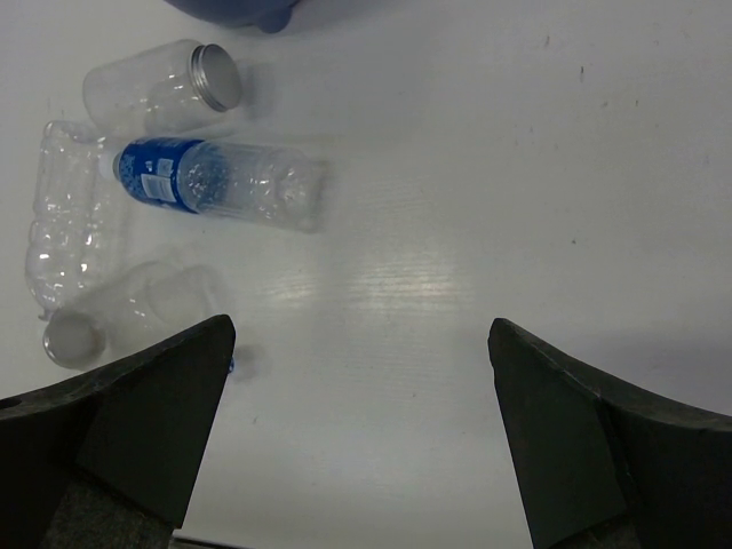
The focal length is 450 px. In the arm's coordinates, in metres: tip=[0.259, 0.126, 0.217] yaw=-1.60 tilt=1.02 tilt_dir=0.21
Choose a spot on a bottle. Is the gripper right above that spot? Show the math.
Bottle: at (195, 176)
Where the gripper would land: (467, 323)
Offset right in the picture ~ -0.209 m
Offset up in the picture ~ 0.117 m
Picture right, in the arm's axes = (cos(yaw), sin(yaw)) = (cos(-1.60), sin(-1.60)) = (-0.029, -1.000)
Picture up, in the arm's axes = (-sin(yaw), cos(yaw)) = (1.000, -0.029)
Move = offset right * picture right + offset up * picture up = -0.209 * (-0.029, -1.000) + 0.117 * (1.000, -0.029) = (0.123, 0.206) m
Target = tip + move = (0.259, 0.126) + (0.123, 0.206) = (0.382, 0.332) m
Distance to move = sqrt(0.123**2 + 0.206**2) = 0.240 m
Lined up (within 0.02 m)? 0.240 >= 0.02, so no
